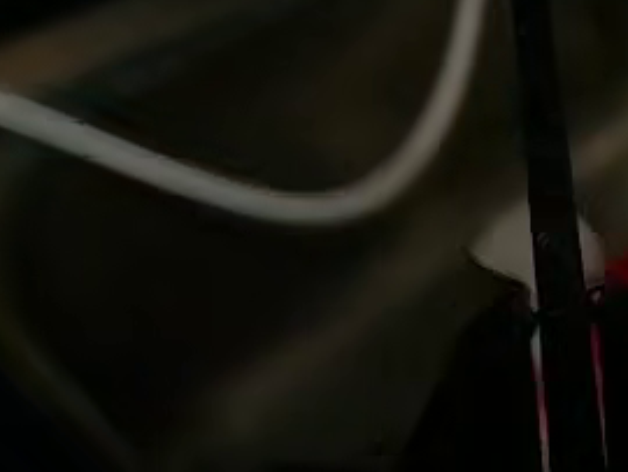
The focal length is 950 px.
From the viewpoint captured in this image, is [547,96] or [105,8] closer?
[547,96]

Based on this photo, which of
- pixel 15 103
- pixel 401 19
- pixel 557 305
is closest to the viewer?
pixel 557 305

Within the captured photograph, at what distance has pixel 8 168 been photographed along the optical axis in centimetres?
30.1

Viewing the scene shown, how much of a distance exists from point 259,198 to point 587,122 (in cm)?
27.9

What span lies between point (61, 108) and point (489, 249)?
231 millimetres

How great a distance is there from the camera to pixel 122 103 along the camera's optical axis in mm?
332

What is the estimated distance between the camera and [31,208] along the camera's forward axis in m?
0.304

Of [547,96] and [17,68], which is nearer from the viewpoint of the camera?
[547,96]

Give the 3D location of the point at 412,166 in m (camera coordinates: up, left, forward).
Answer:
(0.030, -0.042, 0.401)

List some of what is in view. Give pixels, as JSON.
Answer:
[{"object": "thin black rod", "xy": [526, 56]}]

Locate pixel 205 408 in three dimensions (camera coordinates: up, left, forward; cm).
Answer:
(-7.4, 4.5, 41.9)

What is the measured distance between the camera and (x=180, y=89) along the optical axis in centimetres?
34.6

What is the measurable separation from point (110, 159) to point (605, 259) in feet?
0.959

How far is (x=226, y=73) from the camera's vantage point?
1.178 ft

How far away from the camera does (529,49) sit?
125 millimetres

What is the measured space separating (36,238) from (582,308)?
241 millimetres

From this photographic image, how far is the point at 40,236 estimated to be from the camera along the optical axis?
12.25 inches

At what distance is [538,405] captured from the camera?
0.279 ft
